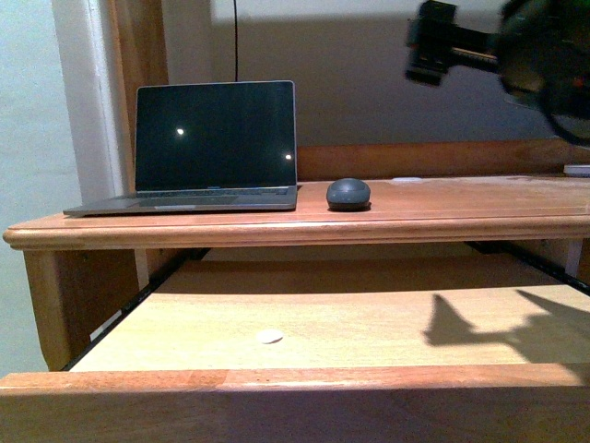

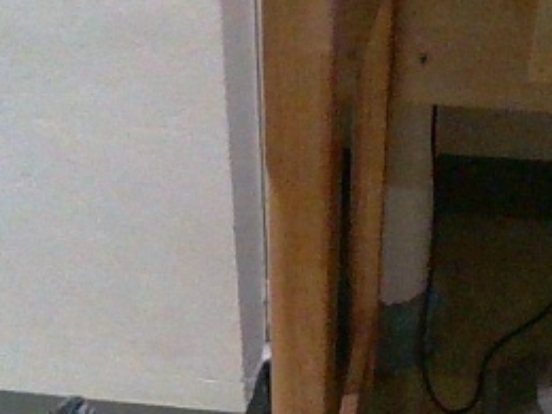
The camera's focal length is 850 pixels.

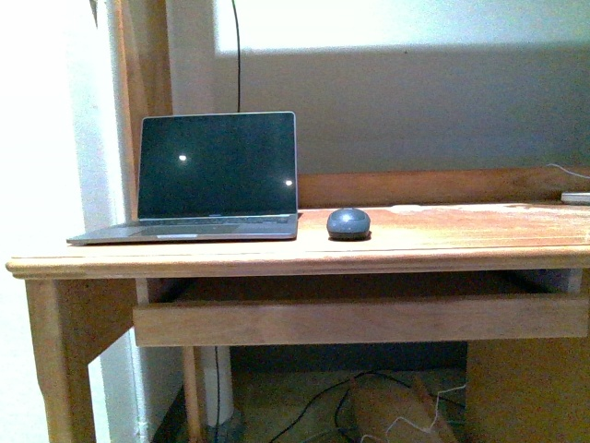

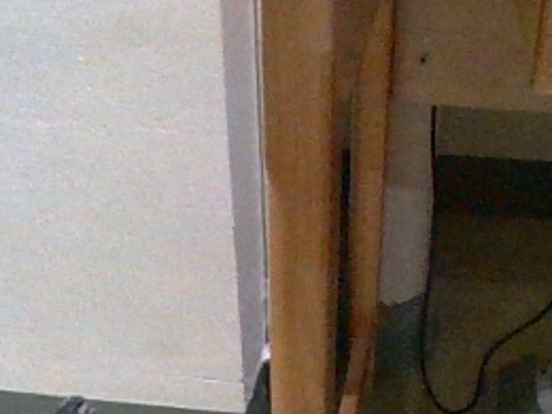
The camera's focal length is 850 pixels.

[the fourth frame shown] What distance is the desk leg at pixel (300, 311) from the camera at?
0.518m
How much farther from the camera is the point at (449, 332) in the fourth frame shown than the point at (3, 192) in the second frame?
0.355m
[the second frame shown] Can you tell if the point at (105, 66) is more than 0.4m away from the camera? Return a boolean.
True
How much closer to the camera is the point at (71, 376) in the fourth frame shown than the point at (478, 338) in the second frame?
0.251m
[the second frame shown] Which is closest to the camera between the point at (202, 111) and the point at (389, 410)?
The point at (202, 111)
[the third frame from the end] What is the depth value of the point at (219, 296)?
0.887m
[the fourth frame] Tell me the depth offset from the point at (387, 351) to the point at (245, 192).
-0.281m
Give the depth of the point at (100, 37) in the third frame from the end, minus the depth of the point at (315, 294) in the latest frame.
0.264m
